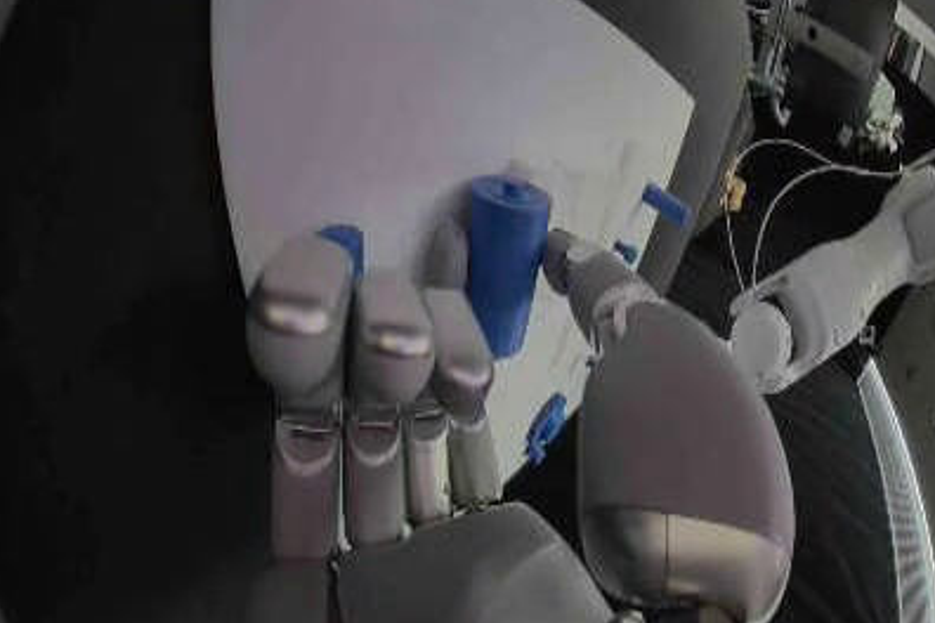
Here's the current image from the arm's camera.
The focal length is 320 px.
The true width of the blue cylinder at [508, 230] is 28 mm.
